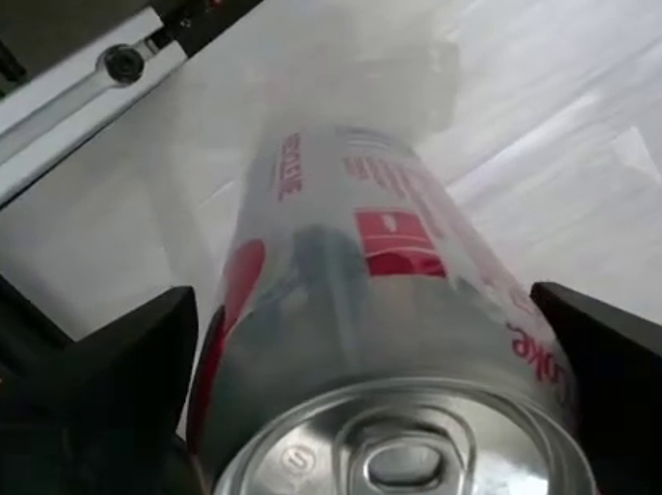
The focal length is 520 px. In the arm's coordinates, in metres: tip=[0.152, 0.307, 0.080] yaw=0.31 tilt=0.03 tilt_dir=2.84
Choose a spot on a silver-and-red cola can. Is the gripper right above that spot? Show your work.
Silver-and-red cola can: pixel (396, 262)
Going straight down, the gripper lands at: (361, 319)
Offset right in the picture ≈ 0.004 m
Offset up in the picture ≈ 0.021 m
Picture right, in the arm's axes = (cos(yaw), sin(yaw)) = (cos(0.31), sin(0.31)) = (0.952, 0.305)
Picture up, in the arm's axes = (-sin(yaw), cos(yaw)) = (-0.305, 0.952)
Move = offset right × picture right + offset up × picture up = 0.004 × (0.952, 0.305) + 0.021 × (-0.305, 0.952) = (-0.003, 0.021) m
Target = tip + move = (0.152, 0.307) + (-0.003, 0.021) = (0.149, 0.328) m
Distance to move = √((-0.003)² + 0.021²) = 0.021 m
Lined up (within 0.02 m)? 0.021 ≥ 0.02, so no
